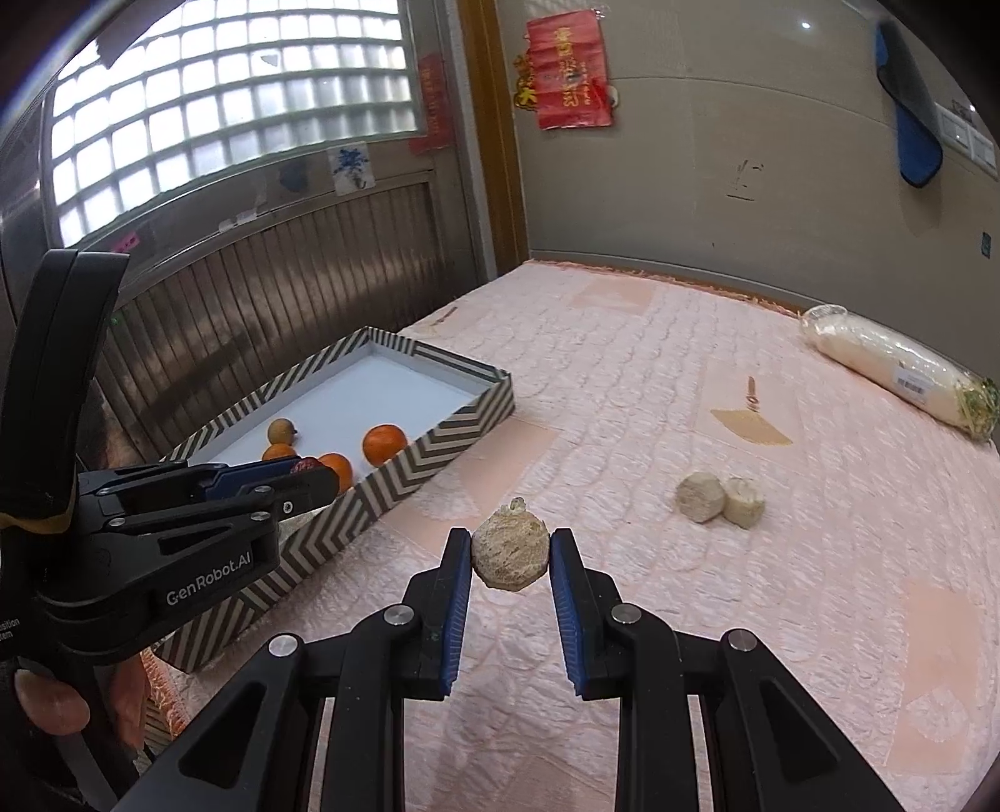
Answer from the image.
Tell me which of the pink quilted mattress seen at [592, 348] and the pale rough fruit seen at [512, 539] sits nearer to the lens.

I'd say the pale rough fruit.

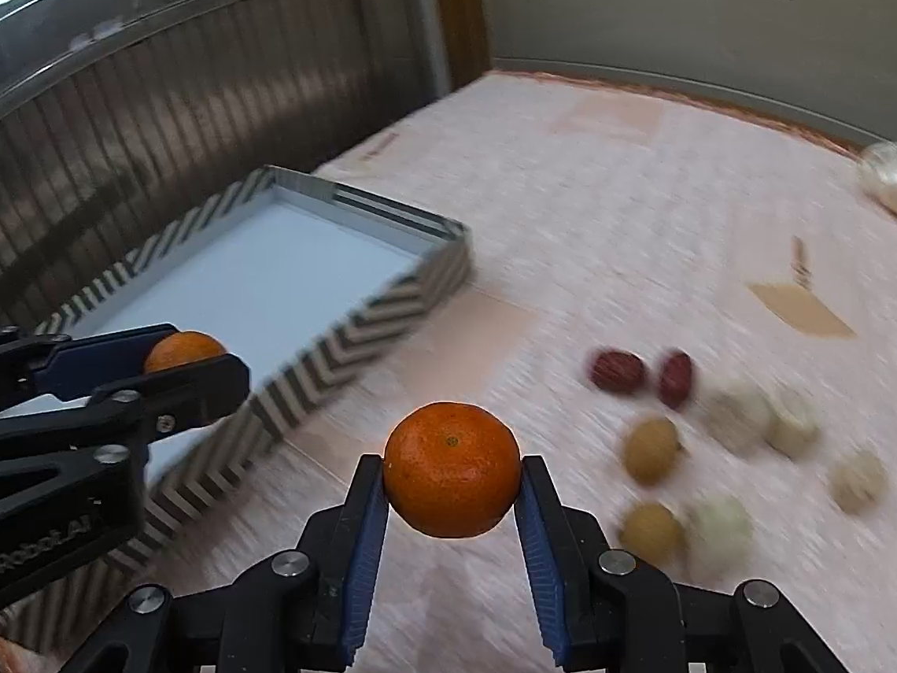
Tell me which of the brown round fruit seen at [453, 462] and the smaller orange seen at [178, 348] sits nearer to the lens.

I'd say the brown round fruit.

